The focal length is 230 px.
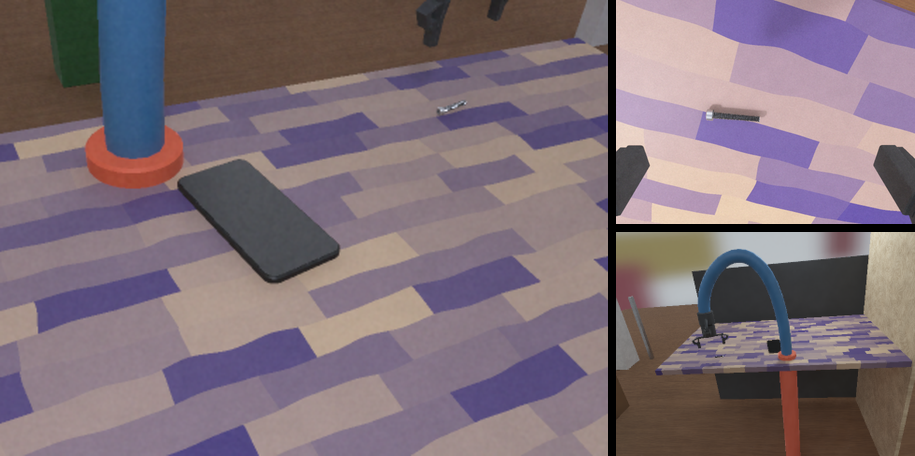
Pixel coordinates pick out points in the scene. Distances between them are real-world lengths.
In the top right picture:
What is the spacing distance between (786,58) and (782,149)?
0.277ft

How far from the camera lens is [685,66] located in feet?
0.558

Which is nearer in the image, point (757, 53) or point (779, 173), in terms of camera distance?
point (757, 53)

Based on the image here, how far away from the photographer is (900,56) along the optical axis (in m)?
0.169

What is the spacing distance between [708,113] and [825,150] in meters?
0.110

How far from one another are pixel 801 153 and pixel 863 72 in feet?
0.291

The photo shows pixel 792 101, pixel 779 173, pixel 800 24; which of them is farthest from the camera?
pixel 779 173

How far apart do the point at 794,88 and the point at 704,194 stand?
148 millimetres

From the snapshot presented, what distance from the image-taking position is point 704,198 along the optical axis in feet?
0.783

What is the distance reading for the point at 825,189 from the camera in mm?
234

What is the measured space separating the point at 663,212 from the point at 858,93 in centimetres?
23.5

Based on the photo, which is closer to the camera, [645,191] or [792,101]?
[792,101]

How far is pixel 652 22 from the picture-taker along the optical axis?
0.508ft

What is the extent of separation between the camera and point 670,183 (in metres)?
0.228

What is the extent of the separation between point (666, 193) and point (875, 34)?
238 mm

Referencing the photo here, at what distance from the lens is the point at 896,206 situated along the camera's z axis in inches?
9.76

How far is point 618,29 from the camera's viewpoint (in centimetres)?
15.7

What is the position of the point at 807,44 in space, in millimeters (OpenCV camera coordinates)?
(30, -49, 164)

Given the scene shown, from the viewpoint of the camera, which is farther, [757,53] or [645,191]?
[645,191]

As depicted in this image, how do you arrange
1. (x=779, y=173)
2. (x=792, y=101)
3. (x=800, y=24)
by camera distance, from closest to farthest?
(x=800, y=24) < (x=792, y=101) < (x=779, y=173)

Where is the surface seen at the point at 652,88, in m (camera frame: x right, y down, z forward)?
(-0.089, -0.018, 0.178)

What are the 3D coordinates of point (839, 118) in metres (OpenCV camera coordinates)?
(0.063, 0.006, 0.194)

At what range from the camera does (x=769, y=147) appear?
0.208 metres
